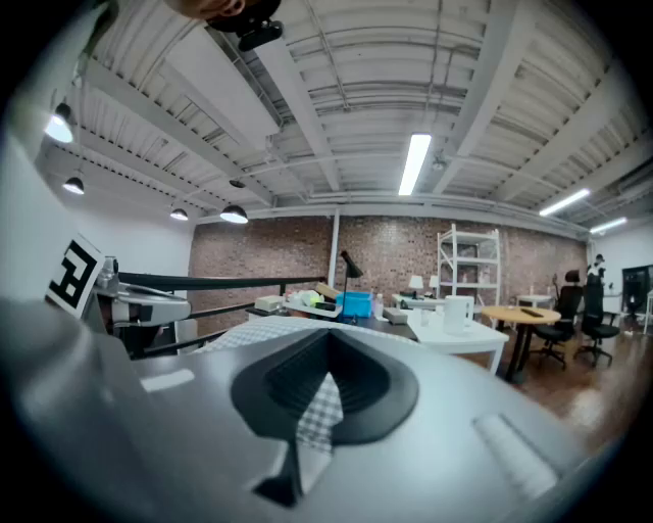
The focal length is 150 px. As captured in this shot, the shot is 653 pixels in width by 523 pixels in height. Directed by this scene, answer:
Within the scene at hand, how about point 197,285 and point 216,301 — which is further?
point 216,301

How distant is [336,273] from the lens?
3.230 m

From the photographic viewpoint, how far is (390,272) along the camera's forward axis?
2921 mm

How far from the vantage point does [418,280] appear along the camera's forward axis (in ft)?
6.856

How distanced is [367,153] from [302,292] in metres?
1.827

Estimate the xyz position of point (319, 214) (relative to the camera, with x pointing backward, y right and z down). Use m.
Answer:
(-3.515, -0.195, -0.953)

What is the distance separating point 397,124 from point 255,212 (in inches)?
151.16

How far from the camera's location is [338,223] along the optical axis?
10.670ft

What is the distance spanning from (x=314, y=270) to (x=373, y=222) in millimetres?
1656

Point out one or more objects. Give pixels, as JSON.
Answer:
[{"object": "pillowcase", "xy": [245, 333]}]

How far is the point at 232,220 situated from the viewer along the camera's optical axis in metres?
2.691

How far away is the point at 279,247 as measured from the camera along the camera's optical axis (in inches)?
147.10

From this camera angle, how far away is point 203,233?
4848mm

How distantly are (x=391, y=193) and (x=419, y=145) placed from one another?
1.425 metres

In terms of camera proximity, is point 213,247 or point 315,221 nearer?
point 315,221

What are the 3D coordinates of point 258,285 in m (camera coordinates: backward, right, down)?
(-1.311, -0.631, 0.279)

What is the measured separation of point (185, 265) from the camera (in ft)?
15.403

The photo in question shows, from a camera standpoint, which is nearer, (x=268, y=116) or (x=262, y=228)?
(x=268, y=116)
